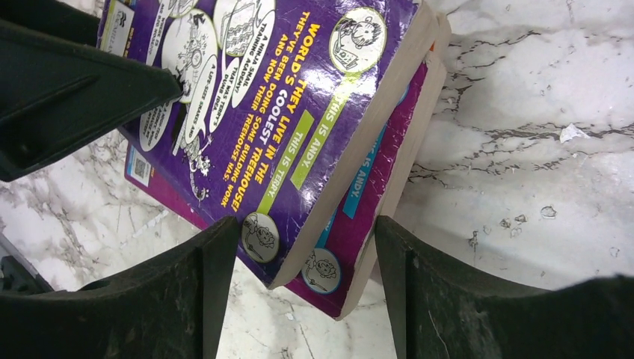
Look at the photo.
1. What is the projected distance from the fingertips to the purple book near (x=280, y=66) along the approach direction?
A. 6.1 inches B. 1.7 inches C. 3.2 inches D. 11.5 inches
B.
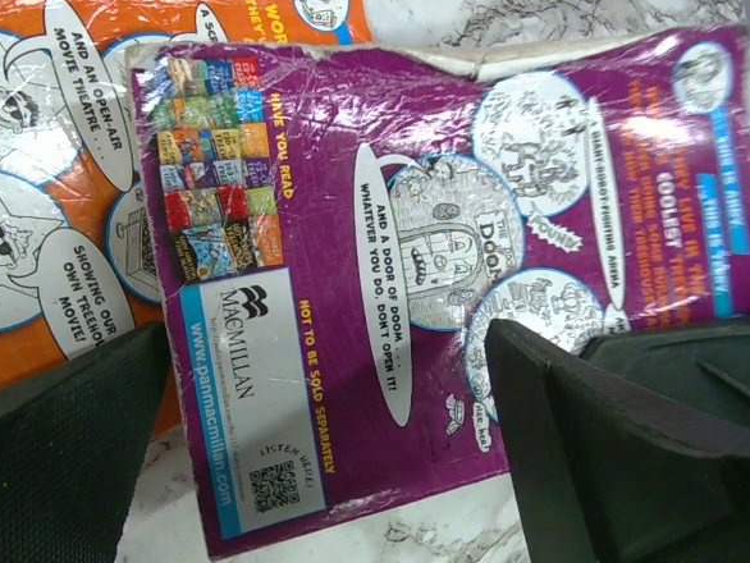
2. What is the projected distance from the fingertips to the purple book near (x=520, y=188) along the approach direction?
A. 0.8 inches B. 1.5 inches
B.
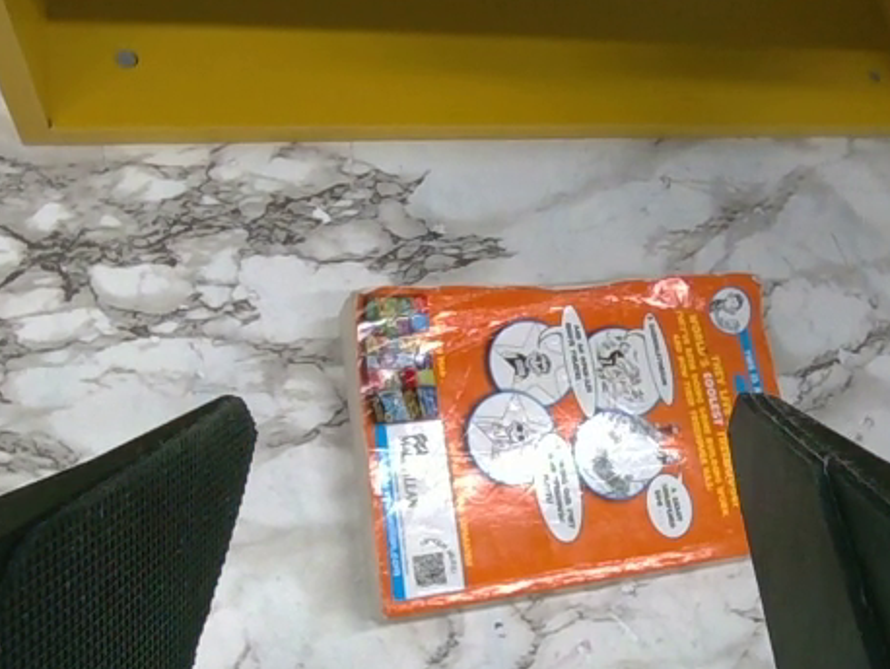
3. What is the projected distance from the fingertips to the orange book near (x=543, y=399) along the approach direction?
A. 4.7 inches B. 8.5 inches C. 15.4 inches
A.
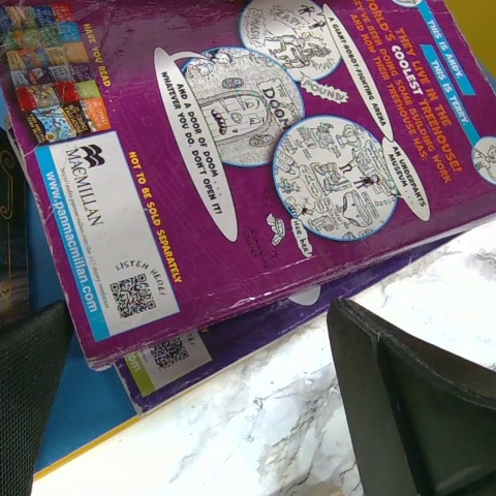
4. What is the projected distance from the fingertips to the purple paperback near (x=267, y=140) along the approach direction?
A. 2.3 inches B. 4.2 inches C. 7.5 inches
A.
